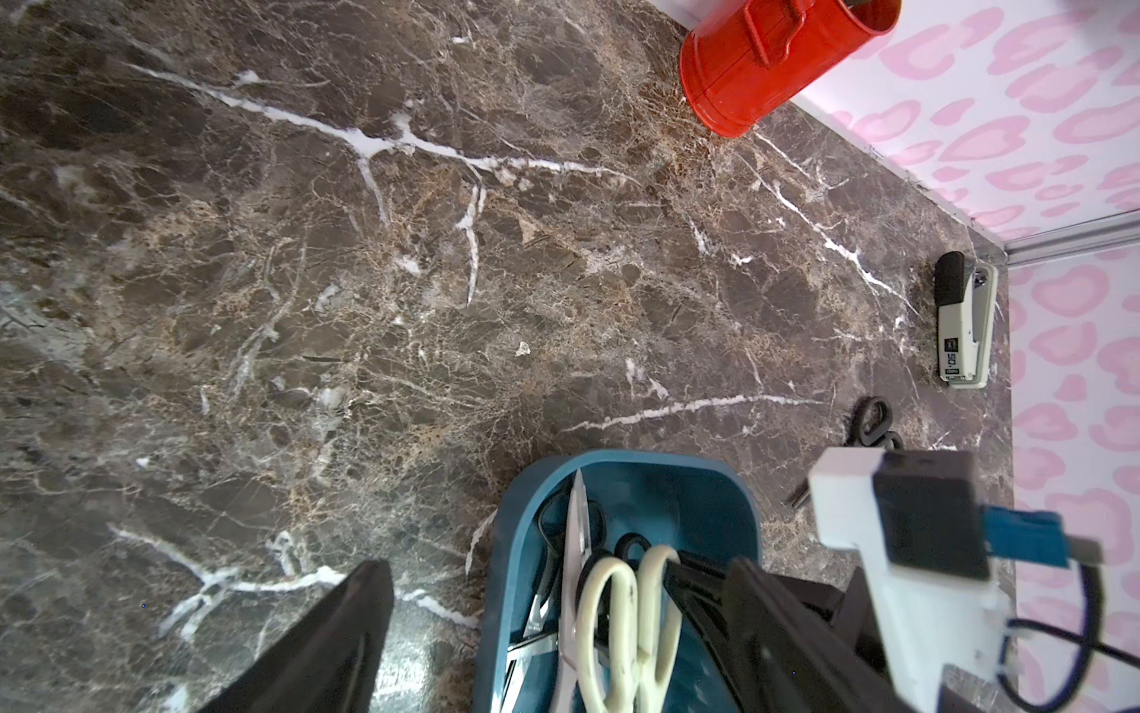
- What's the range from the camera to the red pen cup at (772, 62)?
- Approx. 27.6 cm
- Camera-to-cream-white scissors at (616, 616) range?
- Approx. 21.7 cm
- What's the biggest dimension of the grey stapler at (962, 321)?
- Approx. 14.6 cm
